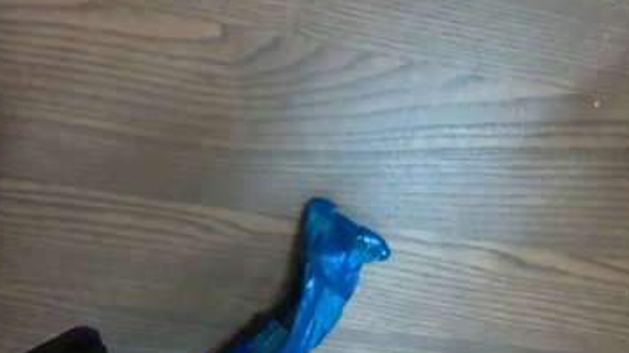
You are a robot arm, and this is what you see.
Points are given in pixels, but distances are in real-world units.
Between the spot at (280, 154) and the spot at (264, 60), the distance is 6.5 cm.
The distance from the camera to the spot at (75, 239) is 39.7 cm.
The straight-line distance between the spot at (619, 108) and the spot at (262, 122) is 26.4 cm.
